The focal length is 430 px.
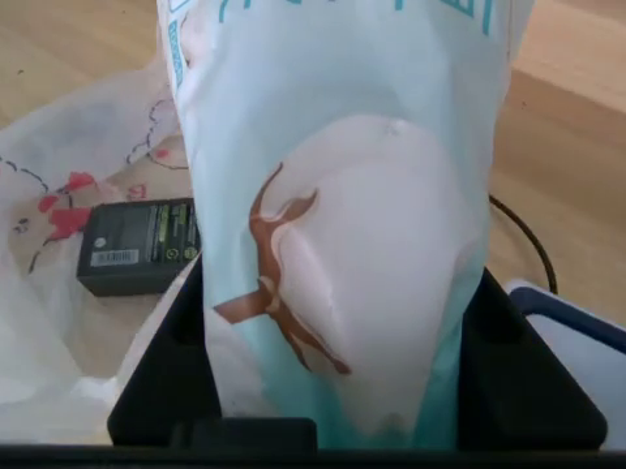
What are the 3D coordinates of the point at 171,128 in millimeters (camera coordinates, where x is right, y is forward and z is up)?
(-125, 373, 94)

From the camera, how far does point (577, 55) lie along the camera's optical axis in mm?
410

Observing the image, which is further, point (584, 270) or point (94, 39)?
point (94, 39)

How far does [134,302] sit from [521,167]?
342mm

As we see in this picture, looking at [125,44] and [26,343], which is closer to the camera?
[26,343]

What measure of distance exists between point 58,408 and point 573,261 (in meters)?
0.36

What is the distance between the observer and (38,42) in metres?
0.48

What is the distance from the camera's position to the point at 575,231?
353mm

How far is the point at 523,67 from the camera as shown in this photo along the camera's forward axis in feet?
1.47

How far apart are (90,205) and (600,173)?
44.0 cm

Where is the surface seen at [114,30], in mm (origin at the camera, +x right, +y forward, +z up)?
(-234, 492, 240)

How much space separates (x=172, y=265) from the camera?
0.28m

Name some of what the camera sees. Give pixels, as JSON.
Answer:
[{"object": "pack", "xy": [342, 196]}]

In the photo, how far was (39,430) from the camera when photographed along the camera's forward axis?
0.19 meters

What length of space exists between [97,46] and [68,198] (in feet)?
0.78

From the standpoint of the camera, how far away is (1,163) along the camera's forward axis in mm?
281

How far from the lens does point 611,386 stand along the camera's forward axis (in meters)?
0.22

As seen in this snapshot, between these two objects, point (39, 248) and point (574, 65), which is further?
point (574, 65)
